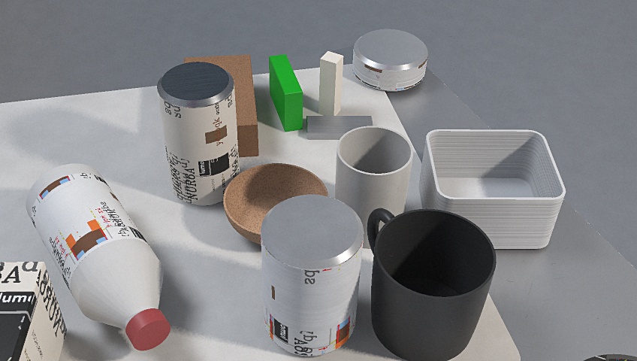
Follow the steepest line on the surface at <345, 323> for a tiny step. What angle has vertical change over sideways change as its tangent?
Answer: 90 deg.
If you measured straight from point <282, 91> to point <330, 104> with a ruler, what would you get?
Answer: 6.0 centimeters.
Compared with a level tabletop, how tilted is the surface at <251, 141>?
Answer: 90 deg.
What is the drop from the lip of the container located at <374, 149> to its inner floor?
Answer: 8.2 centimeters.
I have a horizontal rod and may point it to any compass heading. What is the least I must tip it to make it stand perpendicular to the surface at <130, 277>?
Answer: 57 deg.
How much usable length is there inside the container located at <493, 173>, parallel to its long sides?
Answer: 10.7 centimeters.
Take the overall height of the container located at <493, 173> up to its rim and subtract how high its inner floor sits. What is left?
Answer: 5.9 centimeters.
